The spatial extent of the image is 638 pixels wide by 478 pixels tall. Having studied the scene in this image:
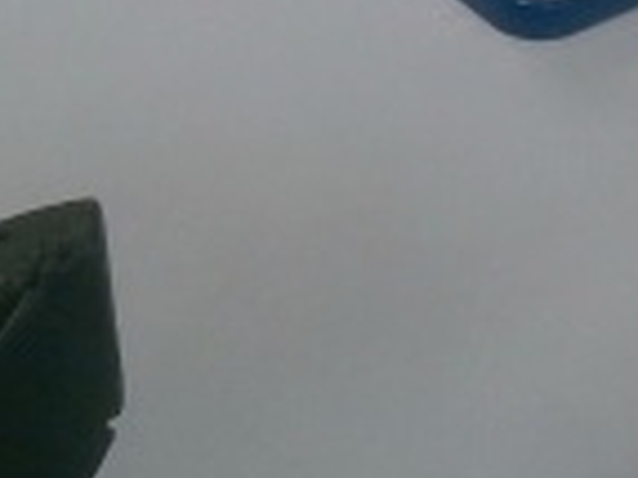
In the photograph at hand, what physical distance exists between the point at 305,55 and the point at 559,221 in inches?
3.52

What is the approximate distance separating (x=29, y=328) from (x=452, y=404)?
0.114 m

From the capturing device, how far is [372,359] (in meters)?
0.191

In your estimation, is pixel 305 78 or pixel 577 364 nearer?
pixel 577 364

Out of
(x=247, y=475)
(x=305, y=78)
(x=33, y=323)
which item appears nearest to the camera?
(x=33, y=323)

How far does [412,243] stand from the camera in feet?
0.692

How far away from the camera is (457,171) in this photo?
0.740ft

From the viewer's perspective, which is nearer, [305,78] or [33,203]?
[33,203]

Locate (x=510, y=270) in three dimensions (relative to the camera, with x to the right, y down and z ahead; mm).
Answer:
(41, 7, 203)

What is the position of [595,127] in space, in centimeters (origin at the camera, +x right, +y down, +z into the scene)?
(6.9, -2.7, 23.2)

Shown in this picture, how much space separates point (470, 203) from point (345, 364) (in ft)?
0.169

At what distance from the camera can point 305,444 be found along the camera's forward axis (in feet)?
0.589

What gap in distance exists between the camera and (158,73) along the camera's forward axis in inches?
10.34

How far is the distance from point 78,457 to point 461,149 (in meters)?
0.157

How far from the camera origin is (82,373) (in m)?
0.089

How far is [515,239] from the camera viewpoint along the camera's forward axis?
209 mm

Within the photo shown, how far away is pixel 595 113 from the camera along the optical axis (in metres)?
0.236

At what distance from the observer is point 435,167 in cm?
22.7

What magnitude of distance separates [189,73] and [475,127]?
0.257 feet

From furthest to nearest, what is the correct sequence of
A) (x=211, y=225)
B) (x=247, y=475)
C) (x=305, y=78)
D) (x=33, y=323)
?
1. (x=305, y=78)
2. (x=211, y=225)
3. (x=247, y=475)
4. (x=33, y=323)

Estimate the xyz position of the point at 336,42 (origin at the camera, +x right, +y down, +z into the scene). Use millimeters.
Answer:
(6, -54, 266)

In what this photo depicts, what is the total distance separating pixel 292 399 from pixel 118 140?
90 millimetres

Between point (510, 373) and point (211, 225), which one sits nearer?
point (510, 373)
